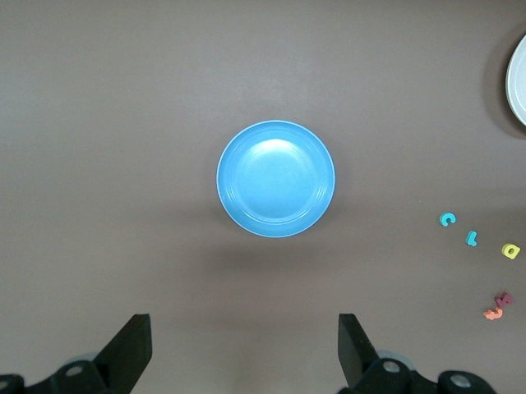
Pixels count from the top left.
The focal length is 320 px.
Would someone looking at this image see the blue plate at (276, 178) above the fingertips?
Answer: Yes.
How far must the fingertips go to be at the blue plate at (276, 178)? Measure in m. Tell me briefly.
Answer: Approximately 0.400 m.
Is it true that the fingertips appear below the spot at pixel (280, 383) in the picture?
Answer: No.
